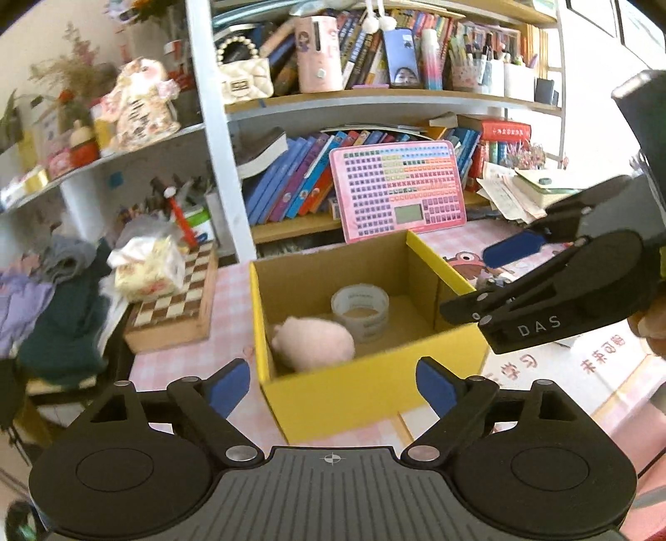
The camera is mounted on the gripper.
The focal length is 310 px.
Q1. Give me the range from the camera to the pink keyboard toy at (400, 189). I need it in centimeters.
A1. I'd say 66.2 centimetres.

Q2. How far back from the lens is the pink plush toy at (311, 343), in centimeters?
A2. 34.8 centimetres, roughly.

Q3. Please report the distance between the lens and the tissue pack at (145, 266). I need it in centimeters.
A3. Roughly 45.7 centimetres from the viewpoint.

Q4. Please tell me the depth of the cardboard box at (370, 398) as seen from the camera. I need it in centimeters.
A4. Somewhere near 29.4 centimetres.

Q5. Checking: how far is the white shelf post at (216, 137) from my camera right now, in centimeters?
A5. Looks like 50.2 centimetres.

Q6. Which of pixel (444, 451) or pixel (383, 38) is the shorter distance from the camera?
A6. I'd say pixel (444, 451).

Q7. How far does the chessboard at (175, 299) lie from the point of view of this shot, in centimeters?
A7. About 47.7 centimetres from the camera.

